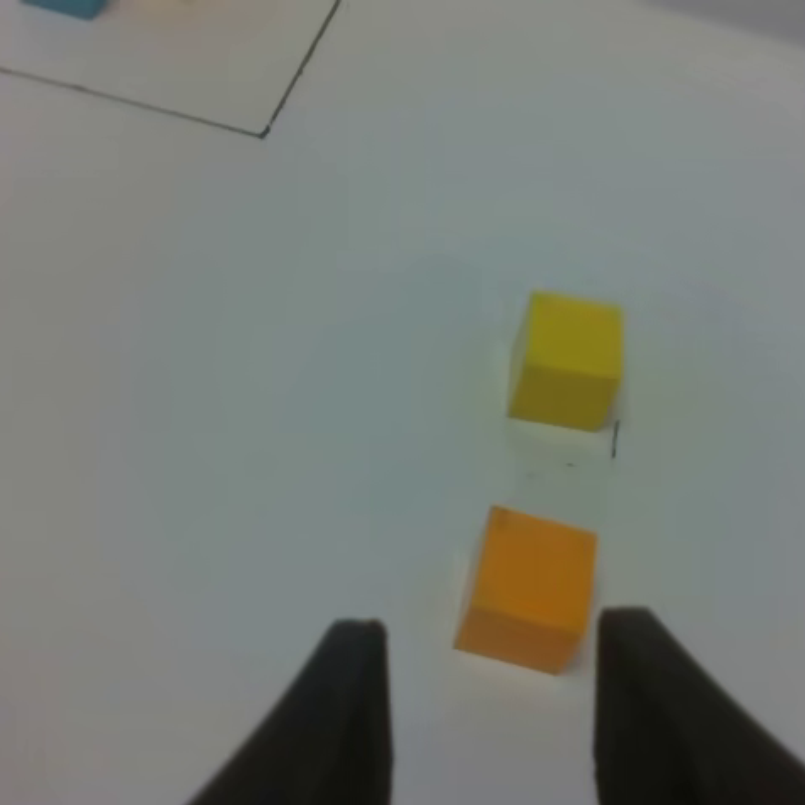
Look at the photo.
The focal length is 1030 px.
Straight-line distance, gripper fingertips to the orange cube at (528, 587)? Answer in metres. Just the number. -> 0.238
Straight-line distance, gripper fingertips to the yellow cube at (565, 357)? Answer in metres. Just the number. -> 0.305
